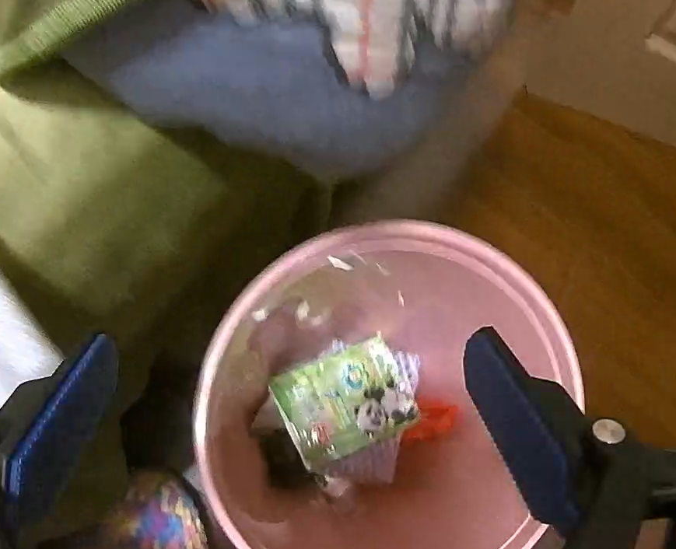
Report the depth value at the surface at <39, 436>.
a) 6.9 cm b) 29.8 cm c) 62.1 cm d) 14.3 cm
Answer: a
Please determine how far apart the pink bin near <548, 309> and the green wrapper near <346, 407> are.
a) 22.0 cm b) 40.0 cm c) 12.1 cm d) 6.6 cm
Answer: a
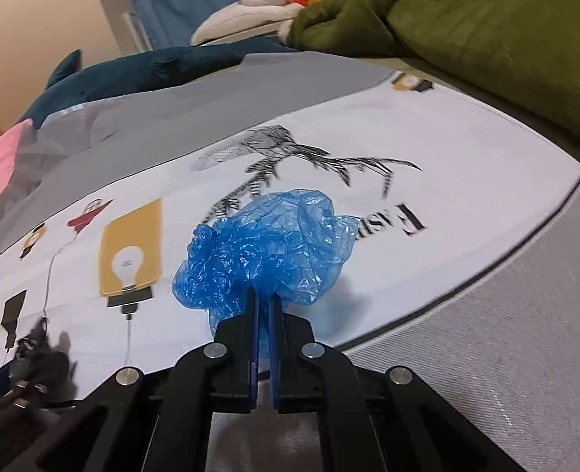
Report the depth value at the blue plastic wad near <263, 248>.
a) 7.4 cm b) 12.4 cm
Answer: b
Please determine how far apart the surface at <56, 232> and the blue plastic wad near <263, 248> are.
a) 20.7 cm b) 87.6 cm c) 54.2 cm d) 33.5 cm
Answer: d
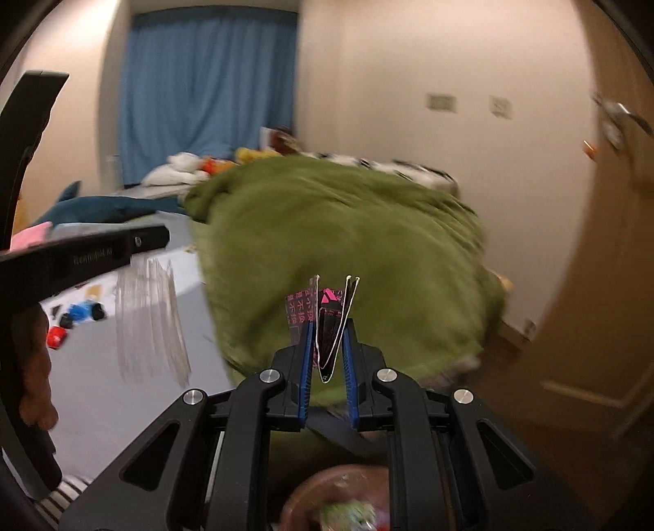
Report the depth value at the surface at <377, 406>.
a) 25.3 cm b) 6.6 cm c) 12.9 cm d) 49.5 cm
Answer: b
Please determine how far apart the surface at <192, 372> and the surface at <249, 117> are.
a) 132.8 cm b) 207.2 cm c) 85.1 cm
Answer: b
